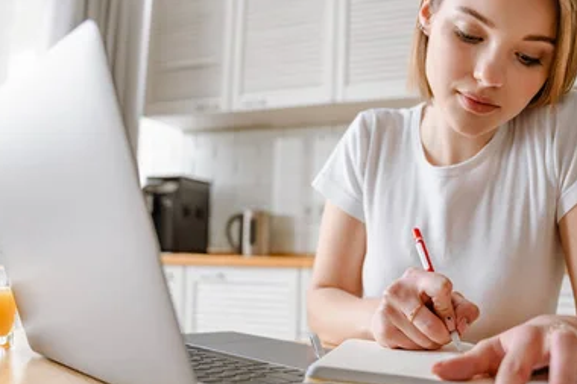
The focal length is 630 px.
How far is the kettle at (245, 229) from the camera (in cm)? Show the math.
Endpoints: (224, 232), (271, 232)
Real size ≈ 22.4 cm
Size in the image = 271 - 224 = 47 px
Depth = focal length · real size / size in the image = 630 · 22.4 / 47 = 300.3 cm
